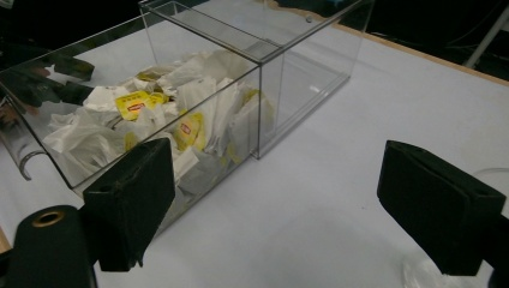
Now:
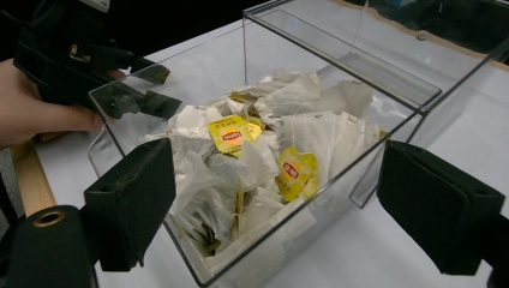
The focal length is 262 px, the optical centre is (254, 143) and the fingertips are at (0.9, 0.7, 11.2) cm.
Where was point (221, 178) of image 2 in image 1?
[112, 131]
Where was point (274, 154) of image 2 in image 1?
[170, 117]
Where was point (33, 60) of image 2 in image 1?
out of view
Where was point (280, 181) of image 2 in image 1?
[179, 140]
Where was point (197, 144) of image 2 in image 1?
[103, 115]
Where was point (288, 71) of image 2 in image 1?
[190, 53]
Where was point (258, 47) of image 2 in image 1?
[167, 38]
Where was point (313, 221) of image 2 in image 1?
[196, 160]
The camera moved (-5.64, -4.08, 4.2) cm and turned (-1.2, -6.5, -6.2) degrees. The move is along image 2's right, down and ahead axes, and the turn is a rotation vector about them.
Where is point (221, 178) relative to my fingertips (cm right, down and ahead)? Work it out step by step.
Same point in image 1: (112, 131)
Lens distortion: small
Without the rotation = (112, 131) rotated by (1.2, 6.5, 6.2) degrees = (150, 113)
Disparity in x = 150 - 221 = -71 px
Pixels from centre = 150 - 254 = -104 px
Depth = (focal length * move right - pixels from centre * move ahead) / disparity = (262 * (-5.64) - (-104) * 4.2) / (-71) = (-1477.68 - (-436.8)) / (-71) = -1040.88 / (-71) = 14.7 cm
Right of the camera = (x - centre x) * depth / focal length = (221 - 254) * 14.7 / 262 = -1.9 cm
Down from the camera = (y - centre y) * depth / focal length = (178 - 143) * 14.7 / 262 = 2.0 cm
Offset = (right, down, depth) - fingertips = (-1.9, 2.0, 14.7) - (0.9, 0.7, 11.2) = (-2.8, 1.3, 3.5) cm
Is that point where the fingertips would close? no
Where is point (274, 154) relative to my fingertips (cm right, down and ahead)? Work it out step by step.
Same point in image 1: (170, 117)
Lens distortion: small
Without the rotation = (170, 117) rotated by (1.2, 6.5, 6.2) degrees = (205, 105)
Disparity in x = 205 - 274 = -69 px
Pixels from centre = 205 - 254 = -49 px
Depth = (focal length * move right - pixels from centre * move ahead) / disparity = (262 * (-5.64) - (-49) * 4.2) / (-69) = (-1477.68 - (-205.8)) / (-69) = -1271.88 / (-69) = 18.4 cm
Right of the camera = (x - centre x) * depth / focal length = (274 - 254) * 18.4 / 262 = 1.4 cm
Down from the camera = (y - centre y) * depth / focal length = (154 - 143) * 18.4 / 262 = 0.8 cm
Offset = (right, down, depth) - fingertips = (1.4, 0.8, 18.4) - (0.9, 0.7, 11.2) = (0.5, 0.1, 7.2) cm
Is that point where the fingertips would close? no
